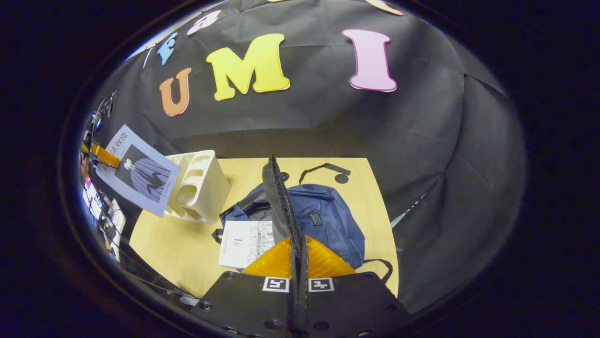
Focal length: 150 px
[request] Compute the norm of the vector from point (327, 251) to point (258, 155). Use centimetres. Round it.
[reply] About 70 centimetres, straight-line.
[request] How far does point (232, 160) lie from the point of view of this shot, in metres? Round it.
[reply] Estimated at 0.77 metres.
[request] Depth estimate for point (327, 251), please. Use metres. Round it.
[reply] Its depth is about 0.11 metres.
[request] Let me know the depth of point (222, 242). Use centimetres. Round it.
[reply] The depth is 33 centimetres.
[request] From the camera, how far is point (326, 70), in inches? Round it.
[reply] That's 16 inches.
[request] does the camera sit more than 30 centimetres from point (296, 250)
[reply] no
